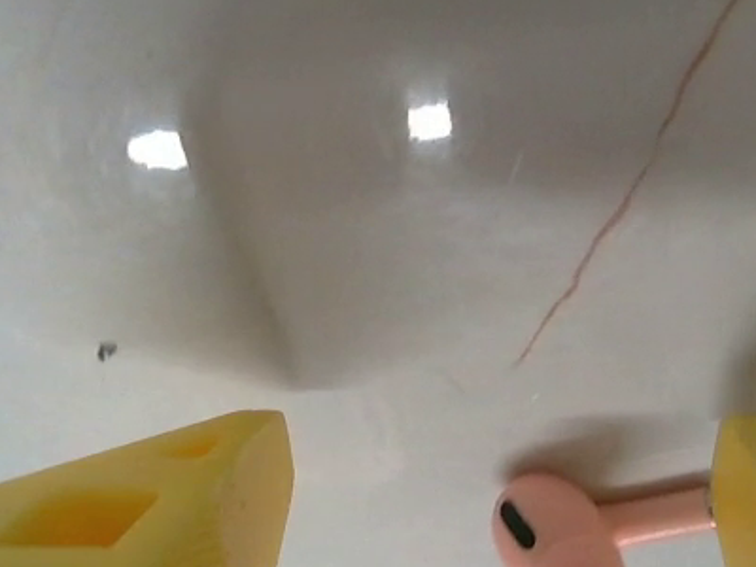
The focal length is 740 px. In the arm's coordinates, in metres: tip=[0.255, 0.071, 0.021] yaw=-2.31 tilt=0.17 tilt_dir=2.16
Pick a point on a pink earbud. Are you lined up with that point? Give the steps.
Pink earbud: pixel (560, 541)
Going straight down, the gripper lands at: (503, 408)
Error right in the picture ≈ 0.007 m
Error up in the picture ≈ -0.012 m
Picture right, in the arm's axes = (cos(yaw), sin(yaw)) = (cos(-2.31), sin(-2.31)) = (-0.674, -0.739)
Picture up, in the arm's axes = (-sin(yaw), cos(yaw)) = (0.739, -0.674)
Move = error right · picture right + error up · picture up = 0.007 · (-0.674, -0.739) + (-0.012) · (0.739, -0.674) = (-0.014, 0.003) m
New position = tip + move = (0.255, 0.071) + (-0.014, 0.003) = (0.241, 0.074) m
Length of the move = √((-0.014)² + 0.003²) = 0.014 m
Lined up (within 0.02 m)? 0.014 < 0.02, so yes
